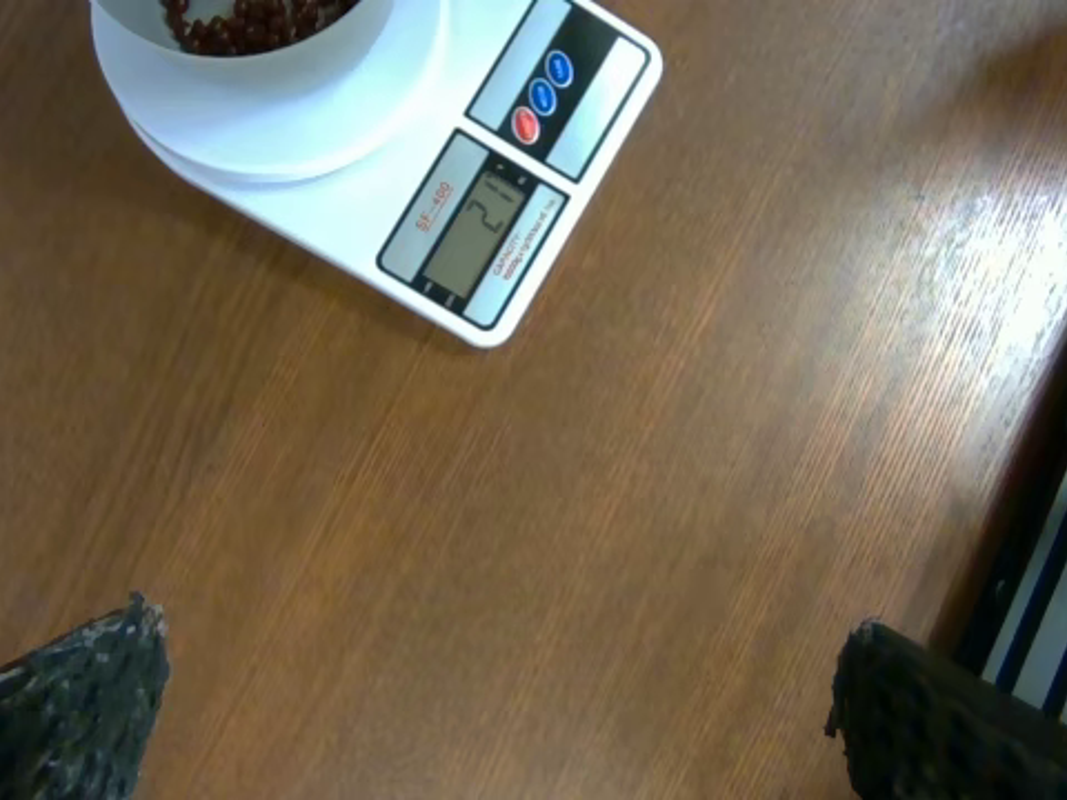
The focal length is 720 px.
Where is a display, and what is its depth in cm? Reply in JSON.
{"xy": [483, 221], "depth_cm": 29.9}
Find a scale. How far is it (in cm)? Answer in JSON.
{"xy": [414, 143], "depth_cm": 29.7}
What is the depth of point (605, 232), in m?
0.32
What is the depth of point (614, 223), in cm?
31.8
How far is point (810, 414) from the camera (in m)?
0.31
